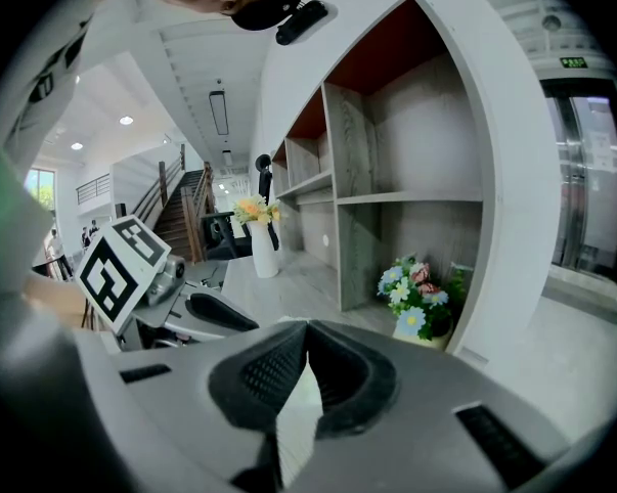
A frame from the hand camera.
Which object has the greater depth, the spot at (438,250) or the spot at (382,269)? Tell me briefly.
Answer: The spot at (382,269) is more distant.
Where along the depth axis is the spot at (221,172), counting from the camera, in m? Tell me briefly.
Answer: It's 4.025 m away.
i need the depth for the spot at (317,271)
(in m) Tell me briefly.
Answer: The spot at (317,271) sits about 0.634 m away.
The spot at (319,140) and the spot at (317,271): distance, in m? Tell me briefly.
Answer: Looks like 0.526 m.
